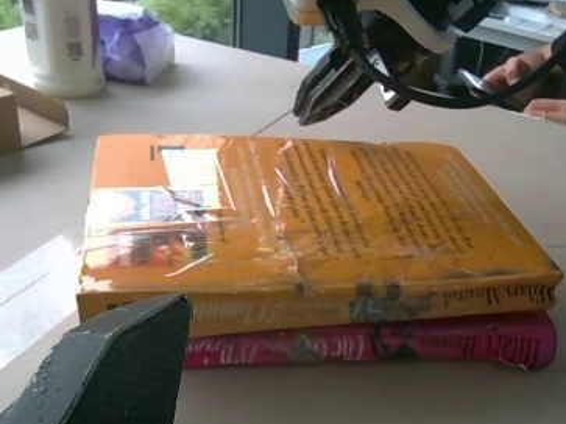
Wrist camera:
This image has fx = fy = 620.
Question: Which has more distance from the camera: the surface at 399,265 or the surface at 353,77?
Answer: The surface at 353,77.

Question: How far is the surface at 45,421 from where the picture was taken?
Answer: 0.064 m.

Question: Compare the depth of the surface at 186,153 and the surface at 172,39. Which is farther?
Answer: The surface at 172,39.

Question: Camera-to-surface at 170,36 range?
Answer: 0.656 m.

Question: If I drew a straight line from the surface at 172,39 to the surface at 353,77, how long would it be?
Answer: 0.339 m.

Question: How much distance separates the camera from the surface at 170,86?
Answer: 0.637 m.

